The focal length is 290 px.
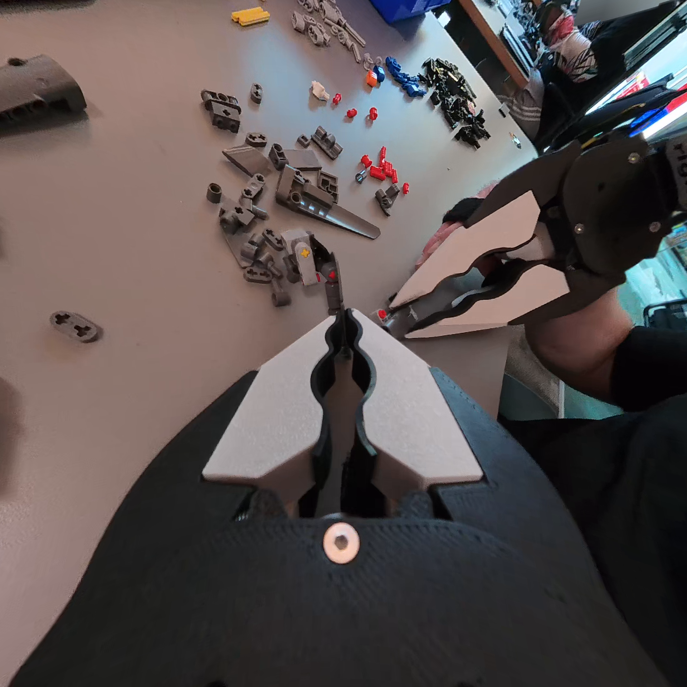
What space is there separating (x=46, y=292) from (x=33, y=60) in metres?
0.107

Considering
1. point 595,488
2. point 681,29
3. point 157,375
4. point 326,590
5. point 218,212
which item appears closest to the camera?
point 326,590

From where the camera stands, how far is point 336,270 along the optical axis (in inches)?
5.56

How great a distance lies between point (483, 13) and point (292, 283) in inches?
66.50

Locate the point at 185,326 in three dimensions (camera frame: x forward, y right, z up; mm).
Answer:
(138, -76, 8)

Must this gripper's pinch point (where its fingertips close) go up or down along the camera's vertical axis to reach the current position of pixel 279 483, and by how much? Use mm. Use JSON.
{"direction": "down", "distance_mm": 47}

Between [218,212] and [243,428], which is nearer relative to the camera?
[243,428]

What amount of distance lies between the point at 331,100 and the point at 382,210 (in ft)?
0.374

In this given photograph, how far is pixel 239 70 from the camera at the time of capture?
21.2 cm

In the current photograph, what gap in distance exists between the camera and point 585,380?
1.192 feet

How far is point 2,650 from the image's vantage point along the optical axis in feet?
0.276

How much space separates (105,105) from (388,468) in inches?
8.72

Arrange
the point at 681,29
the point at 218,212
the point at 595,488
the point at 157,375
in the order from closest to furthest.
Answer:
1. the point at 157,375
2. the point at 218,212
3. the point at 595,488
4. the point at 681,29

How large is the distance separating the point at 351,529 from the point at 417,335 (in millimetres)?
155

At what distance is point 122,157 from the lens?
147mm

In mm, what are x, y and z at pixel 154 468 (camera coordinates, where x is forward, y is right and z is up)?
(65, -43, -28)

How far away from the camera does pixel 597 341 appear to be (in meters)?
0.327

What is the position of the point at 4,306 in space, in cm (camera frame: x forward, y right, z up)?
(10.8, -12.6, 1.4)

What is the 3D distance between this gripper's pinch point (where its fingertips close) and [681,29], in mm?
1912

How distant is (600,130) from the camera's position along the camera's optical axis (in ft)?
4.981

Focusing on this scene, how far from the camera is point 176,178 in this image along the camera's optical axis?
16.0 cm

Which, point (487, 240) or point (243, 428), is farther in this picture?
point (487, 240)

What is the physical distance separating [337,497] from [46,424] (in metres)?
0.125

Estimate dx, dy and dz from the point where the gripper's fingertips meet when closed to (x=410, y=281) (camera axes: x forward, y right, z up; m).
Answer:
(0.031, 0.042, 0.024)

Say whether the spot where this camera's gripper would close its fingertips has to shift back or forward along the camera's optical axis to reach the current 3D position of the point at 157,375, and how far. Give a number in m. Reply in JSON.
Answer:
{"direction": "back", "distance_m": 0.026}

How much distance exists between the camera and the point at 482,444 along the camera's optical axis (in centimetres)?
7.0

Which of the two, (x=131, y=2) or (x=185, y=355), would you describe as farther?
(x=131, y=2)
